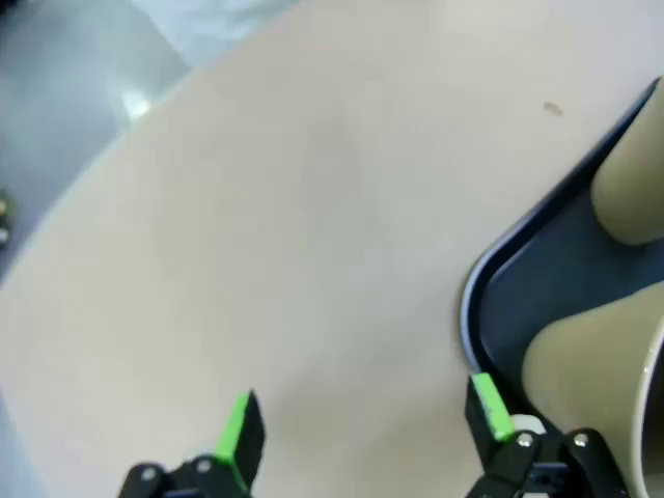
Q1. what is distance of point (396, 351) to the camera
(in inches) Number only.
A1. 9.0

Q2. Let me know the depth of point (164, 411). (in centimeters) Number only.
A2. 24.9

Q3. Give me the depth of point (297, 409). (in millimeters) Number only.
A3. 234

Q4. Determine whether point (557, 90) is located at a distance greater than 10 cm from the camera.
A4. Yes

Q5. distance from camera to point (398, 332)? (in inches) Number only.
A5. 9.1

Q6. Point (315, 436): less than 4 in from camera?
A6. No

